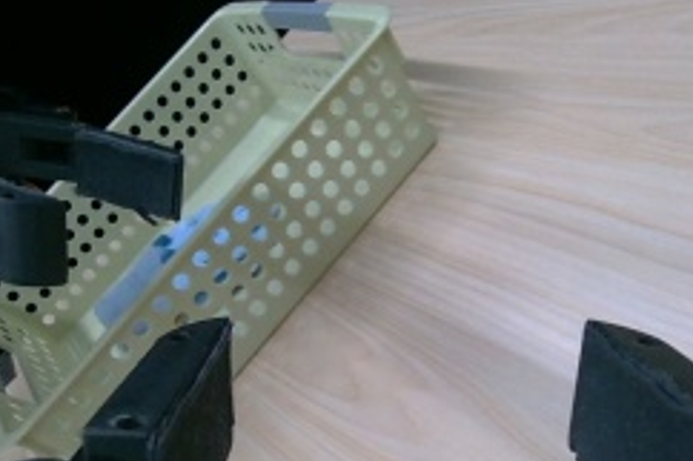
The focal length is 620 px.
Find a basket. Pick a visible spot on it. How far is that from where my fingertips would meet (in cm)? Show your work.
Where the fingertips would meet: pixel (391, 351), depth ~ 11.2 cm
Basket: pixel (224, 107), depth ~ 49.1 cm
Forward = object depth - fingertip depth = 49.1 - 11.2 = 37.9 cm
Right of the fingertips ~ -10.2 cm
Down from the fingertips ~ -17.0 cm
Straight-line distance = sqrt(forward**2 + right**2 + down**2) = sqrt(37.9**2 + (-10.2)**2 + (-17.0)**2) = 42.8 cm
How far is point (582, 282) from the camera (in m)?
0.269
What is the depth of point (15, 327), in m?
0.443
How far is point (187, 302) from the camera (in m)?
0.313
